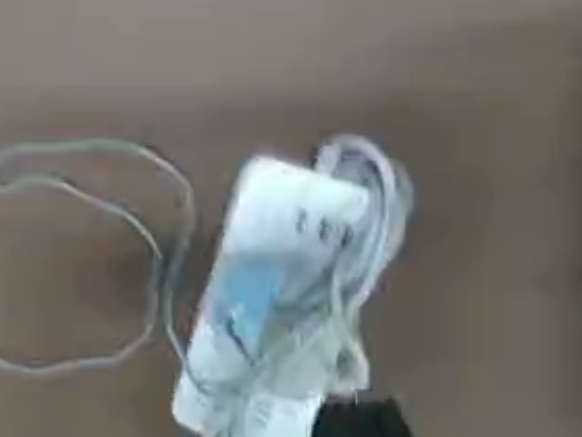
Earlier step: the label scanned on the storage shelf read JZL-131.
Calculate the distance from point <77, 286> to point <539, 167>. Report lengths in cm. No need to be exact.
Just about 30 centimeters.
Based on this photo, what's the distance between point <337, 96> and the spot at <242, 398>, in cm? No need to be exact.
I get 19 centimeters.
Find the depth of point <283, 144>. Report lengths in cm. No need to be exact.
The camera is 50 centimeters from point <283, 144>.
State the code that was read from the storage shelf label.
The storage shelf label read JZL-131.
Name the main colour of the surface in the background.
Brown
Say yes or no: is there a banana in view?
No
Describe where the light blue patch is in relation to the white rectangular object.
The light blue patch is on the white rectangular object.
